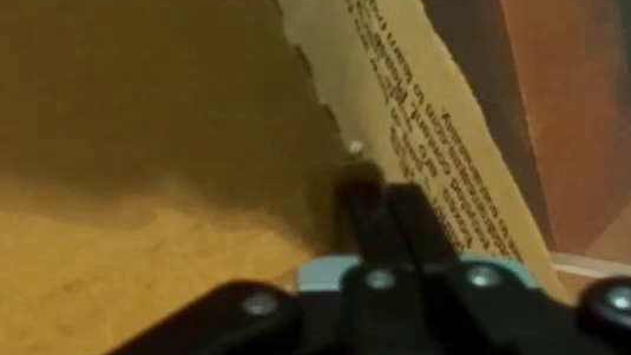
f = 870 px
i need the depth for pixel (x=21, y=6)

13.6 centimetres

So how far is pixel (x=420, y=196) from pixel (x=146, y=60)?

5.7 centimetres

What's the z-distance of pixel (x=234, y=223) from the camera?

15.9 centimetres

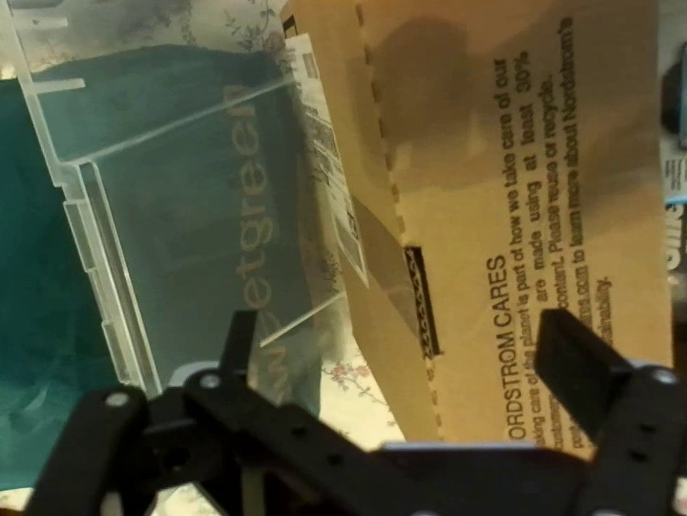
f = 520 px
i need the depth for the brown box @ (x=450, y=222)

20.7 centimetres

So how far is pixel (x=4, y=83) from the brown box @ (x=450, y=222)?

29.0 centimetres

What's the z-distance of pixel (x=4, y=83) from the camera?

31.4 centimetres

